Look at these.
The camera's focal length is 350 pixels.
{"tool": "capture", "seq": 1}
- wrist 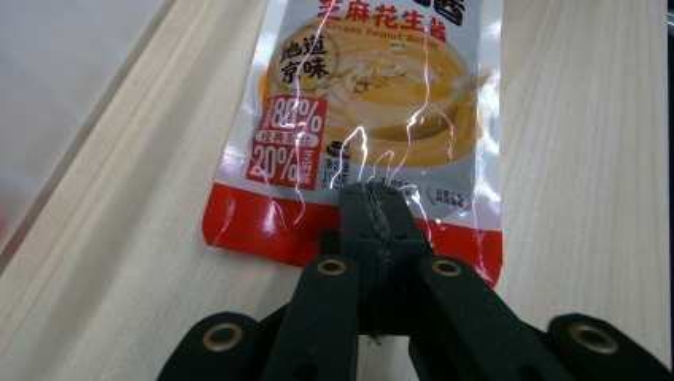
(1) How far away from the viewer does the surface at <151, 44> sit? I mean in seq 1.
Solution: 13.3 centimeters.
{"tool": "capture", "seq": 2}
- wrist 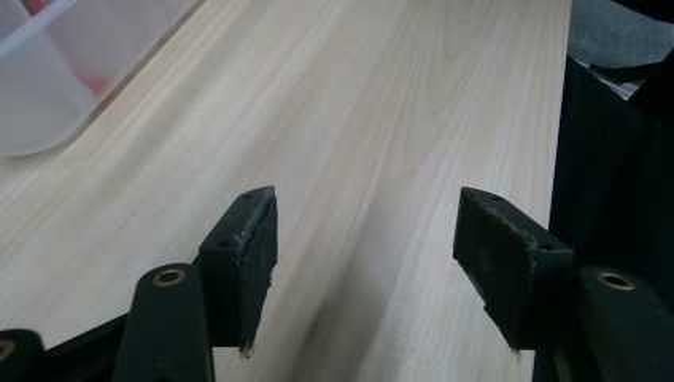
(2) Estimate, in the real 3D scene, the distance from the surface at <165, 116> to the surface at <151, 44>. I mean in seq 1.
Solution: The distance is about 3.3 centimeters.
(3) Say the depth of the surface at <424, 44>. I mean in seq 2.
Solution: That's 19.9 centimeters.
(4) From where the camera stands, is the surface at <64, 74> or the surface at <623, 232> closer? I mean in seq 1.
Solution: The surface at <64, 74> is nearer the lens.
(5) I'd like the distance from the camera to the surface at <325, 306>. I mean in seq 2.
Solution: Looks like 12.9 centimeters.
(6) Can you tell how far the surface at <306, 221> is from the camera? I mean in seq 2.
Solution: Depth: 14.2 centimeters.
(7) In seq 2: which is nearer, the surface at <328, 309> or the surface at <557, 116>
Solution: The surface at <328, 309> is closer to the camera.
